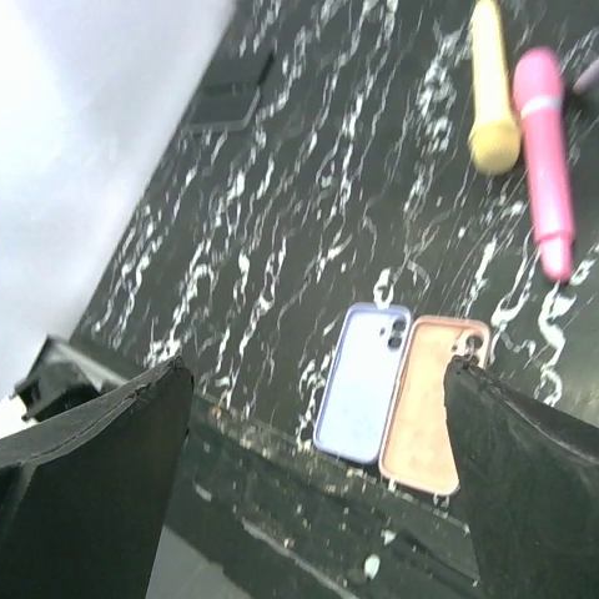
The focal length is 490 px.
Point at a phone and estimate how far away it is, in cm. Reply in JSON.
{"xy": [358, 396], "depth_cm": 48.8}
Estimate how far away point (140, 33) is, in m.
0.850
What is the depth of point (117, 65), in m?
0.831
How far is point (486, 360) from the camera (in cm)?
43.0
